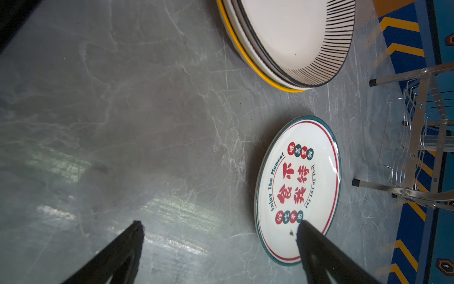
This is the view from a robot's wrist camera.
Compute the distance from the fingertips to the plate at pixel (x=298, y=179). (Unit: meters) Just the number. 0.187
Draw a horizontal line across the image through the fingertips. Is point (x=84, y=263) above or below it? below
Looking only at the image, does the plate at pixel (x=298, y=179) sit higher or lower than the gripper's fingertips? higher
